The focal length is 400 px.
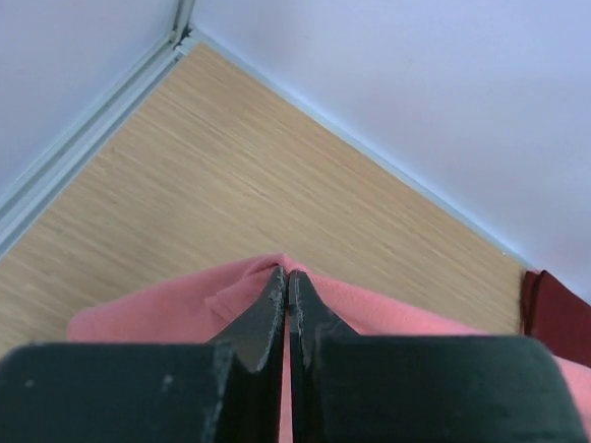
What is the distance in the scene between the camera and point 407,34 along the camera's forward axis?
2.033ft

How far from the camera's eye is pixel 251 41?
0.73 m

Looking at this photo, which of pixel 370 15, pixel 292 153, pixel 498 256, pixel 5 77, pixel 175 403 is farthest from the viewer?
pixel 498 256

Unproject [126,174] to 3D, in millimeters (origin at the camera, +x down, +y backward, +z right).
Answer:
(-67, -571, -241)

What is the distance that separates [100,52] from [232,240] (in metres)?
0.32

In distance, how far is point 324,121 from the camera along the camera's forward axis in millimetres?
793

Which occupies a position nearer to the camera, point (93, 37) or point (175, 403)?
point (175, 403)

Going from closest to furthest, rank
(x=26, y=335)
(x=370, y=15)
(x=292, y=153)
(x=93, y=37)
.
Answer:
(x=26, y=335)
(x=93, y=37)
(x=370, y=15)
(x=292, y=153)

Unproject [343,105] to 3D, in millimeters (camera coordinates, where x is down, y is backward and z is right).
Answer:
(-223, -769, 92)

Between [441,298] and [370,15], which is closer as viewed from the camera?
[370,15]

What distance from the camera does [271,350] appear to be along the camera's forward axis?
0.254 ft

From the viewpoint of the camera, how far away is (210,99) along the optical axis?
685 millimetres

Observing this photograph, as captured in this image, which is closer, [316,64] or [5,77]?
[5,77]

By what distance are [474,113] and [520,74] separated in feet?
0.30

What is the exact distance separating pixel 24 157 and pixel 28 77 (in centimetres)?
12.7

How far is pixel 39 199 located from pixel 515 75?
0.71m

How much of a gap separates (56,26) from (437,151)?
63.7 cm

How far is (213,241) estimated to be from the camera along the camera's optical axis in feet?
1.93

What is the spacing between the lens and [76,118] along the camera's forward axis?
1.931ft

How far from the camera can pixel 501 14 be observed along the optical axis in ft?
1.80

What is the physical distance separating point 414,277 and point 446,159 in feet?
0.80

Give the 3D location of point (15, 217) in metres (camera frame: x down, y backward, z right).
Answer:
(-0.004, -0.505, -0.355)

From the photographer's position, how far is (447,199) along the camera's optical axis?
33.55 inches
